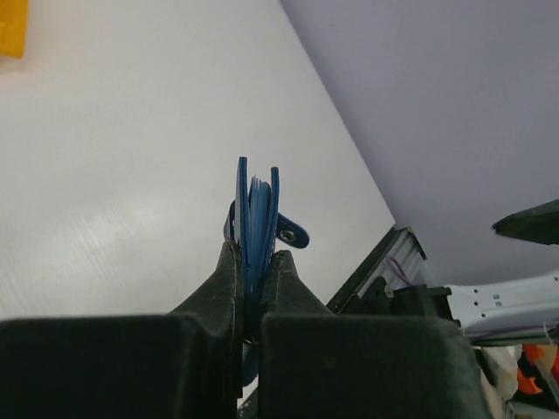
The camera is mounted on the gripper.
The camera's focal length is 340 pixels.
point (503, 151) distance from lens ... 65.0 centimeters.
distance from camera to the card holder at pixel (256, 213) ... 13.6 centimeters.
point (395, 274) depth ... 72.3 centimeters.
how much farther point (294, 83) is than point (143, 307) ... 34.0 centimeters.
closer: point (1, 168) or point (339, 383) ... Point (339, 383).
lens-to-point (357, 258) distance ... 64.8 centimeters.
